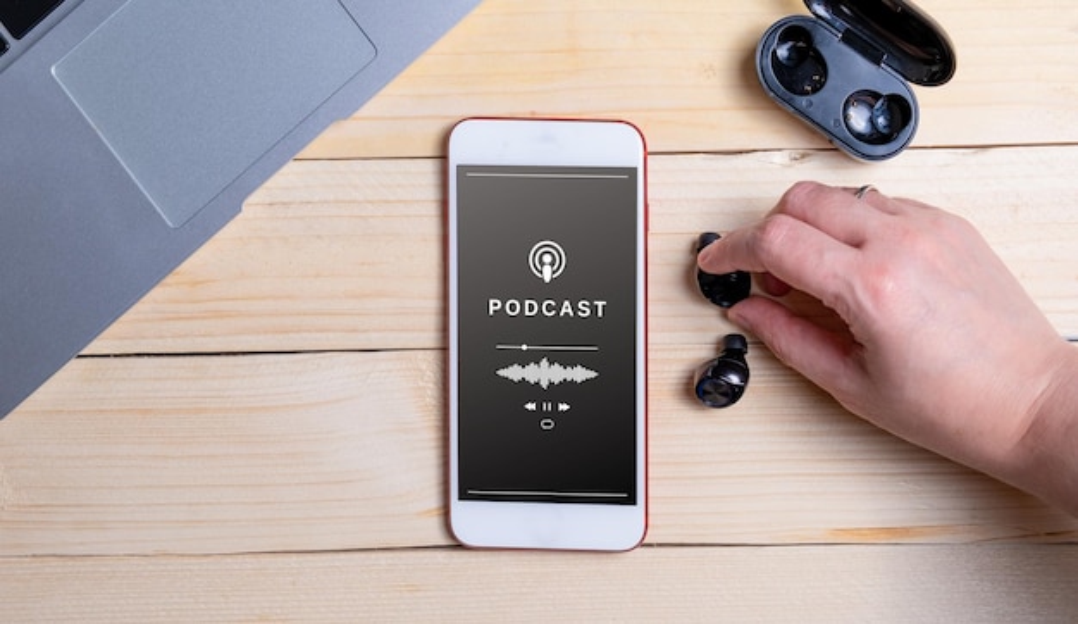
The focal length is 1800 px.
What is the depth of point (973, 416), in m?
0.625
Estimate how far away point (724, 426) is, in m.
0.663
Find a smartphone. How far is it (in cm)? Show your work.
Position in the image: (548, 333)
Endpoints: (545, 119), (551, 547)
Apparent size = √((551 - 545)² + (547 - 119)²) = 428 px
True size ≈ 15.7 cm
Distance = focal length × true size / apparent size = 1800 × 15.7 / 428 = 66.0 cm
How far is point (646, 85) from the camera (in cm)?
65.8
